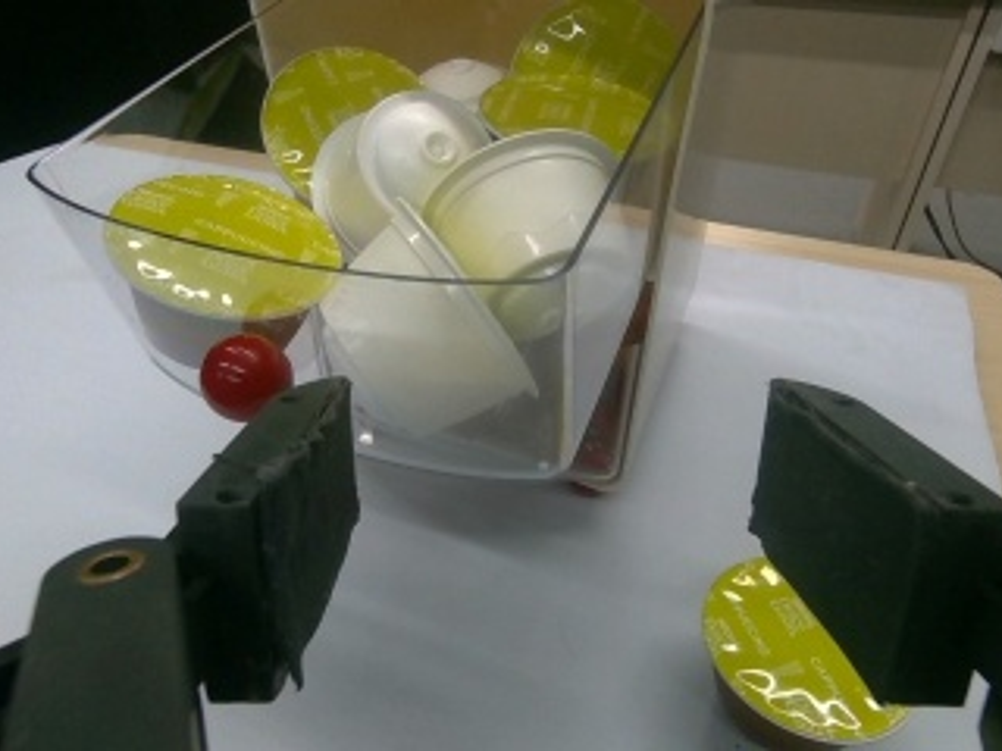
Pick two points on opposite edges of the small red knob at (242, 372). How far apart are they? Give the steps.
Actual size: about 1.7 cm
Endpoints: (207, 402), (278, 344)
Apparent size = sqrt((278 - 207)^2 + (402 - 344)^2) = 92 px
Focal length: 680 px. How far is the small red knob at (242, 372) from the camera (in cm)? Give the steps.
Depth = focal length * actual size / apparent size = 680 * 1.7 / 92 = 12.6 cm
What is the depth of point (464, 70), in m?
0.215
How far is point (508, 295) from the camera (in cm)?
11.0
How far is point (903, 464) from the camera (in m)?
0.074
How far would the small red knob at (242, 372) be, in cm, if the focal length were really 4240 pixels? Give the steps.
Depth = focal length * actual size / apparent size = 4240 * 1.7 / 92 = 78.3 cm
